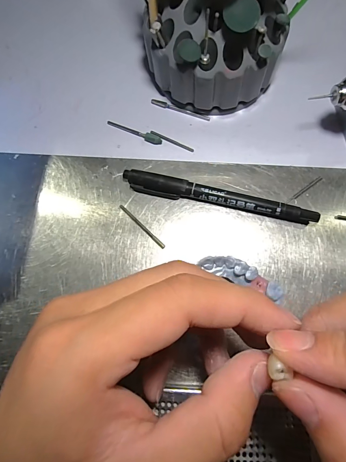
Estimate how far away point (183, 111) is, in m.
0.23
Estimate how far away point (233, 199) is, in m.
0.20
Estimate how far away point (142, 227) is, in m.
0.20
